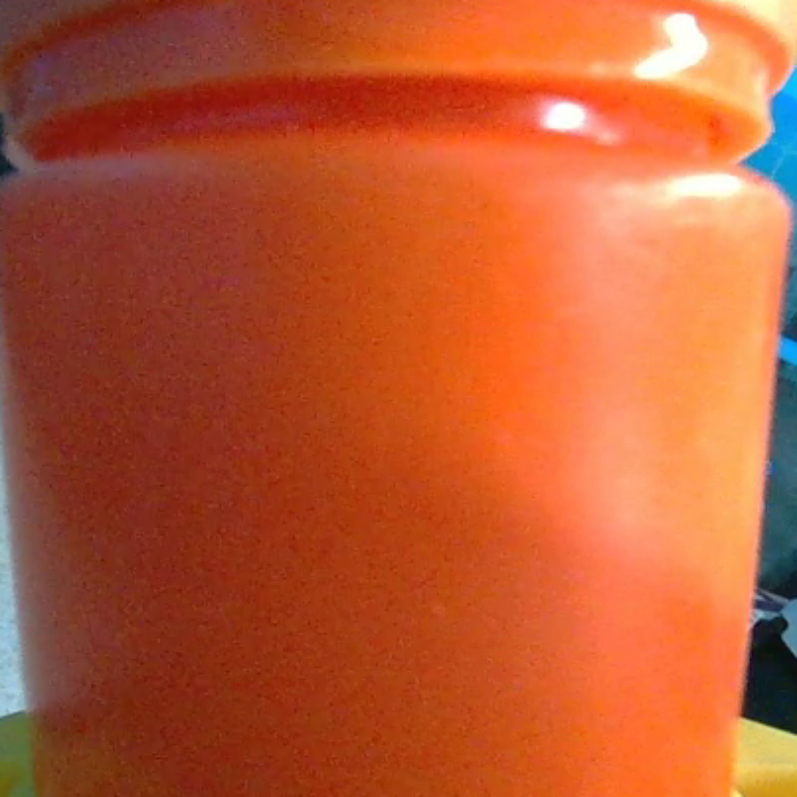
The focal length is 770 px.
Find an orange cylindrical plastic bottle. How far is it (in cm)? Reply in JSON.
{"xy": [390, 267], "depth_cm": 4.3}
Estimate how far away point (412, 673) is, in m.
0.05
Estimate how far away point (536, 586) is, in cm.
4.7
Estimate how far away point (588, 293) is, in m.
0.04
